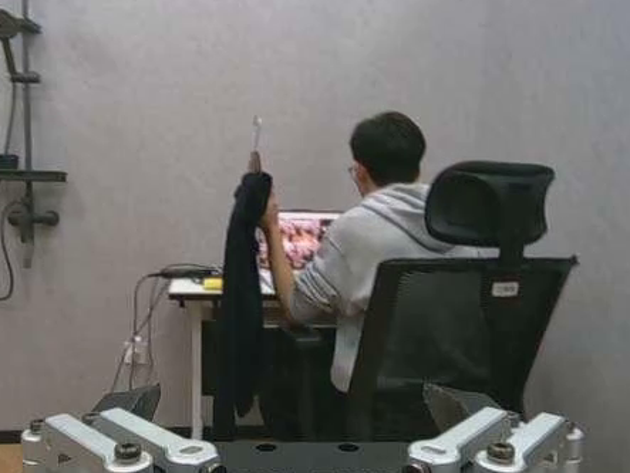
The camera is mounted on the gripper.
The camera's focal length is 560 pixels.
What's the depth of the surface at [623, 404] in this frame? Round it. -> Its depth is about 1.56 metres.
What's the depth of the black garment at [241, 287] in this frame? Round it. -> Its depth is about 1.28 metres.
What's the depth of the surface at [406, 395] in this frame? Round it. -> Its depth is about 1.24 metres.
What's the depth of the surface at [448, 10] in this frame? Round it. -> Its depth is about 2.34 metres.
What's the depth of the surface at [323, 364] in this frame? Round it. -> Its depth is about 1.41 metres.
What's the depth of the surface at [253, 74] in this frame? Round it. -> Its depth is about 2.22 metres.
